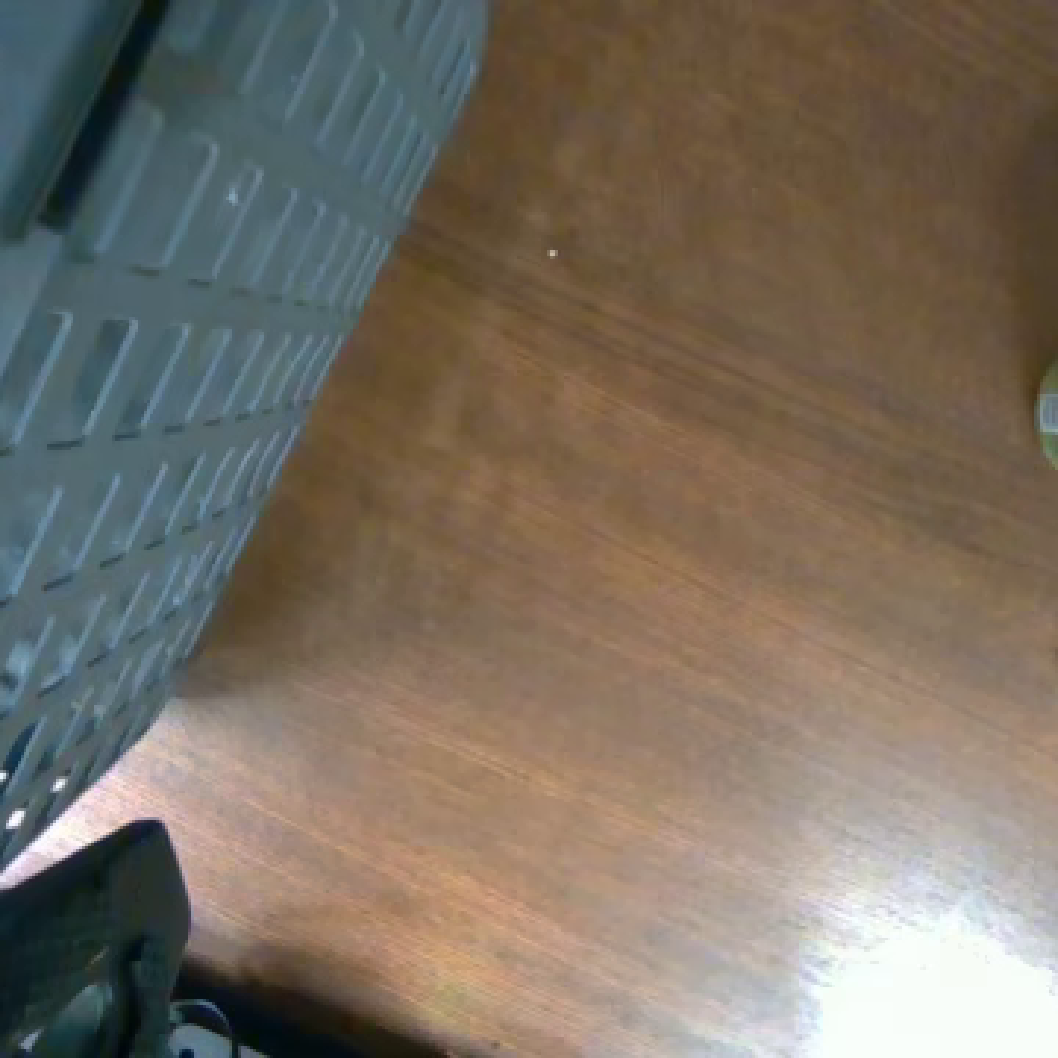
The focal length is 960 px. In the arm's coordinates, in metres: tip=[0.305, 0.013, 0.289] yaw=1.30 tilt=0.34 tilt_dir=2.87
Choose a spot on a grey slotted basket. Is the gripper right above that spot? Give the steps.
Grey slotted basket: at (86, 383)
Going straight down, the gripper lands at: (658, 531)
Gap right in the image: about -0.110 m
Gap up in the image: about 0.051 m
Image right, in the arm's axes = (cos(yaw), sin(yaw)) = (cos(1.30), sin(1.30)) = (0.267, 0.964)
Image up, in the arm's axes = (-sin(yaw), cos(yaw)) = (-0.964, 0.267)
Move = gap right * image right + gap up * image up = -0.110 * (0.267, 0.964) + 0.051 * (-0.964, 0.267) = (-0.079, -0.092) m
Goal = tip + move = (0.305, 0.013) + (-0.079, -0.092) = (0.226, -0.079) m
Distance to move = sqrt((-0.079)^2 + (-0.092)^2) = 0.121 m
Lined up (within 0.02 m)? 0.121 >= 0.02, so no
